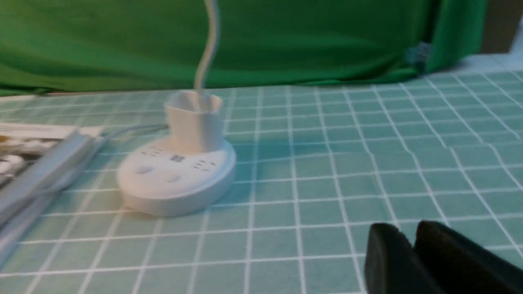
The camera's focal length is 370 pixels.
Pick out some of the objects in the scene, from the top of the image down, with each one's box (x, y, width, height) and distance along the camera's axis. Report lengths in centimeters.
- green cloth: [0, 0, 486, 95]; 65.1 cm
- green cloth: [426, 0, 61, 72]; 60.7 cm
- green cloth: [0, 71, 523, 223]; 44.6 cm
- white round device: [117, 136, 119, 81]; 39.8 cm

